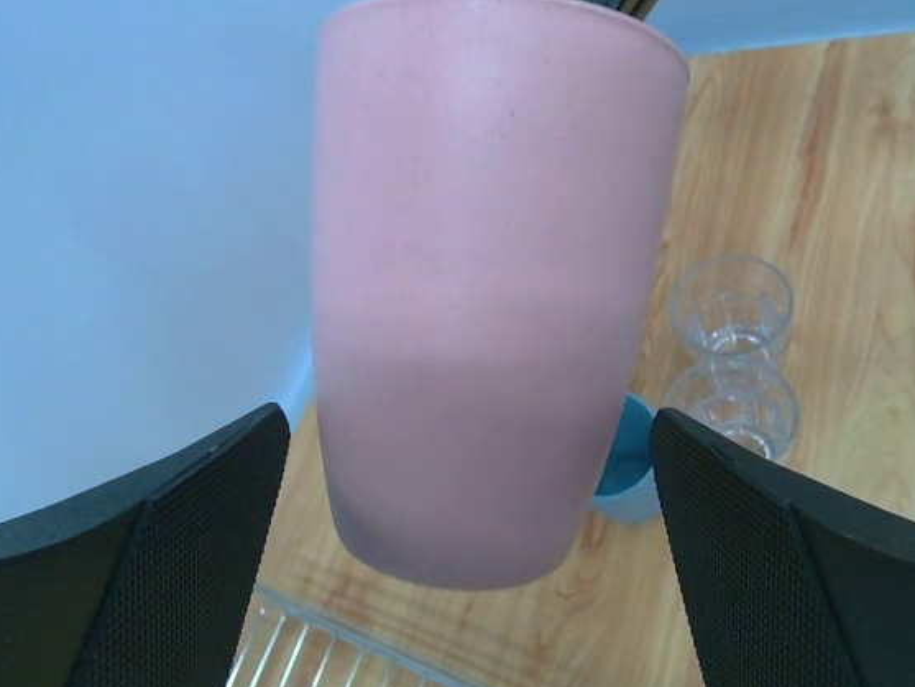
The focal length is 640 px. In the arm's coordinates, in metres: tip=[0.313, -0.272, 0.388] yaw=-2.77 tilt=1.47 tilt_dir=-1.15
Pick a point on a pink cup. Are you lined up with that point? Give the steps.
Pink cup: at (500, 125)
Going straight down, the gripper lands at: (467, 433)
Gap right in the image ≈ 0.035 m
Gap up in the image ≈ 0.021 m
Image right, in the arm's axes = (cos(yaw), sin(yaw)) = (cos(-2.77), sin(-2.77)) = (-0.932, -0.363)
Image up, in the arm's axes = (-sin(yaw), cos(yaw)) = (0.363, -0.932)
Move = gap right × image right + gap up × image up = 0.035 × (-0.932, -0.363) + 0.021 × (0.363, -0.932) = (-0.025, -0.032) m
New position = tip + move = (0.313, -0.272) + (-0.025, -0.032) = (0.288, -0.304) m
Length of the move = √((-0.025)² + (-0.032)²) = 0.041 m
Lined up (within 0.02 m)? 0.041 ≥ 0.02, so no
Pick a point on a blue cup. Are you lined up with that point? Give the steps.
Blue cup: at (628, 497)
Going straight down, the gripper lands at: (467, 433)
Gap right in the image ≈ -0.023 m (as if seen from straight overhead; perspective puts the point's pixel right of the landing spot)
Gap up in the image ≈ 0.084 m (as if seen from straight overhead; perspective puts the point's pixel below the landing spot)
Image right, in the arm's axes = (cos(yaw), sin(yaw)) = (cos(-2.77), sin(-2.77)) = (-0.932, -0.363)
Image up, in the arm's axes = (-sin(yaw), cos(yaw)) = (0.363, -0.932)
Move = gap right × image right + gap up × image up = -0.023 × (-0.932, -0.363) + 0.084 × (0.363, -0.932) = (0.052, -0.070) m
New position = tip + move = (0.313, -0.272) + (0.052, -0.070) = (0.365, -0.342) m
Length of the move = √(0.052² + (-0.070)²) = 0.087 m
Lined up (within 0.02 m)? 0.087 ≥ 0.02, so no
